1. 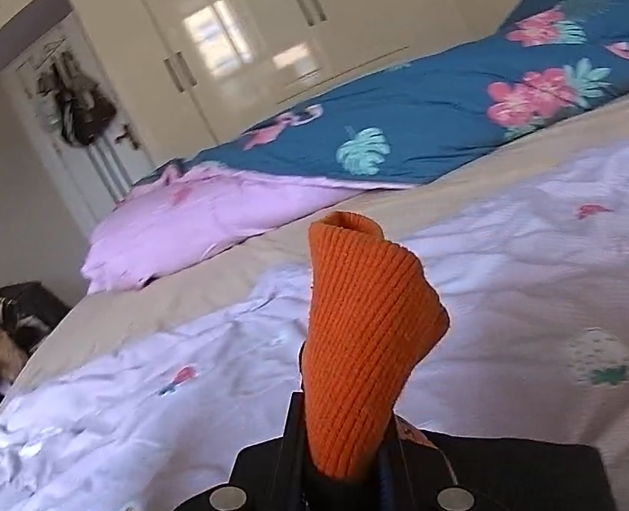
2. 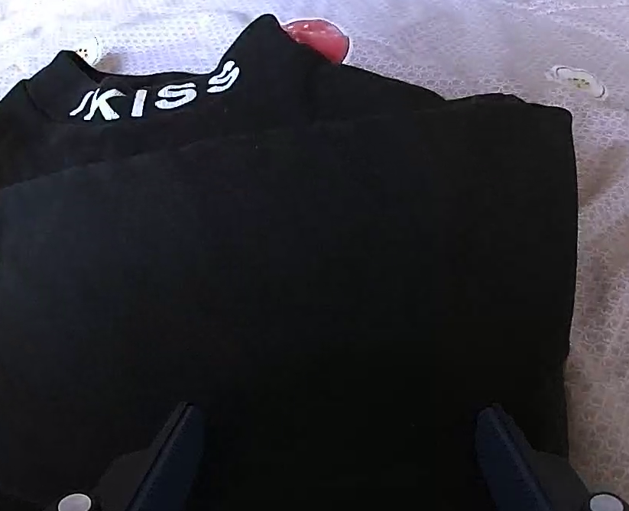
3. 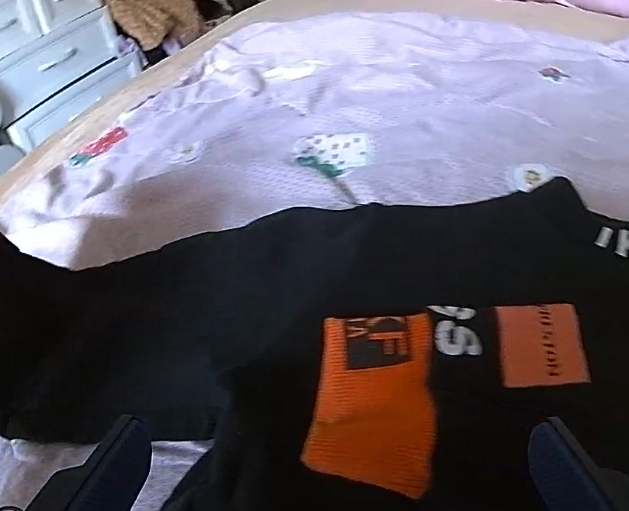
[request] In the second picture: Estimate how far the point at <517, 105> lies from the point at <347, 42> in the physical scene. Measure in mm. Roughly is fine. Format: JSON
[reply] {"value_mm": 104}
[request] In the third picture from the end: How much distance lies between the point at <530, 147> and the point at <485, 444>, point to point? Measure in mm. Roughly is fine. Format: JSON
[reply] {"value_mm": 782}
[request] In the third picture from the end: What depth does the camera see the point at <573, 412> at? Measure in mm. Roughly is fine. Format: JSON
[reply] {"value_mm": 274}
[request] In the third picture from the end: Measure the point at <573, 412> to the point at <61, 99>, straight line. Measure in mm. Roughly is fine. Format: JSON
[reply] {"value_mm": 3460}
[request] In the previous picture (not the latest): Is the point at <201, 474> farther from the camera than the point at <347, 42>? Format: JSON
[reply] {"value": false}
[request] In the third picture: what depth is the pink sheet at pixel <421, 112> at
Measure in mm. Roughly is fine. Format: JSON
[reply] {"value_mm": 408}
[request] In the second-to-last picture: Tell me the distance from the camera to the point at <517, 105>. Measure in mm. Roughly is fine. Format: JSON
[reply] {"value_mm": 166}
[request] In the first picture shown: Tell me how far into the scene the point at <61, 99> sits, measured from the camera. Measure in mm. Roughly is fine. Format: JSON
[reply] {"value_mm": 2842}
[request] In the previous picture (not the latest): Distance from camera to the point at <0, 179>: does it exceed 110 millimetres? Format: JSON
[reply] {"value": true}
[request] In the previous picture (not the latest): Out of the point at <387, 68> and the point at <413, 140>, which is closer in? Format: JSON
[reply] {"value": "point at <413, 140>"}
